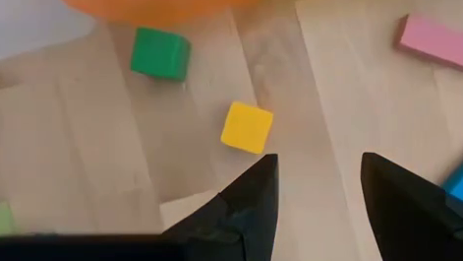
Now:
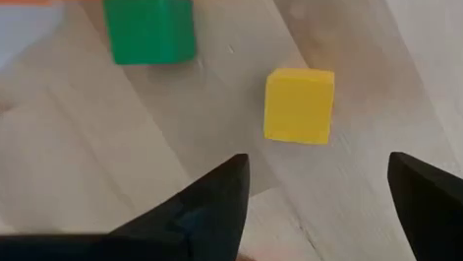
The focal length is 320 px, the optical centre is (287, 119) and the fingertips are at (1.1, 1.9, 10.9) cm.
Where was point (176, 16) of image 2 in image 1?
[182, 51]
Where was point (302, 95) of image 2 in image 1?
[252, 117]
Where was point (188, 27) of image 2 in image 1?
[185, 60]
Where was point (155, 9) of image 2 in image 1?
[172, 42]
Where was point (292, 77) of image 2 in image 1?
[247, 107]
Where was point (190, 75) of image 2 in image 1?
[174, 92]
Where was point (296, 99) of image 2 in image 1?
[248, 119]
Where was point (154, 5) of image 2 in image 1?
[173, 40]
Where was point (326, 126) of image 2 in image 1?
[262, 143]
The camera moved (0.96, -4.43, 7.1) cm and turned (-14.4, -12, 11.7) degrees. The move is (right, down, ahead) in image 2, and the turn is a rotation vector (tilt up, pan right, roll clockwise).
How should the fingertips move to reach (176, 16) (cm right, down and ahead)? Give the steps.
In image 1: (182, 51)
Lens distortion: small
Corrected for the turn = (182, 51) rotated by (14.4, 12, -11.7) degrees = (227, -16)
Shift in x = 227 - 176 = 51 px
Pixels from centre = 227 - 287 = -60 px
Depth = (focal length * move right - pixels from centre * move ahead) / shift = (320 * 0.96 - (-60) * 7.1) / 51 = (307.2 - (-426)) / 51 = 733.2 / 51 = 14.4 cm
Right of the camera = (x - centre x) * depth / focal length = (176 - 287) * 14.4 / 320 = -5.0 cm
Down from the camera = (y - centre y) * depth / focal length = (16 - 119) * 14.4 / 320 = -4.6 cm
Offset = (right, down, depth) - fingertips = (-5.0, -4.6, 14.4) - (1.1, 1.9, 10.9) = (-6.1, -6.5, 3.5) cm
Between the fingers? no
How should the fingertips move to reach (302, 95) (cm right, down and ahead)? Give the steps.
In image 1: (252, 117)
Lens distortion: small
Corrected for the turn = (252, 117) rotated by (14.4, 12, -11.7) degrees = (311, 36)
Shift in y = 36 - 95 = -59 px
Pixels from centre = 36 - 119 = -83 px
Depth = (focal length * move down - pixels from centre * move ahead) / shift = (320 * (-4.43) - (-83) * 7.1) / (-59) = (-1417.6 - (-589.3)) / (-59) = -828.3 / (-59) = 14.0 cm
Right of the camera = (x - centre x) * depth / focal length = (302 - 287) * 14.0 / 320 = 0.7 cm
Down from the camera = (y - centre y) * depth / focal length = (95 - 119) * 14.0 / 320 = -1.1 cm
Offset = (right, down, depth) - fingertips = (0.7, -1.1, 14.0) - (1.1, 1.9, 10.9) = (-0.4, -3.0, 3.1) cm
Between the fingers? no
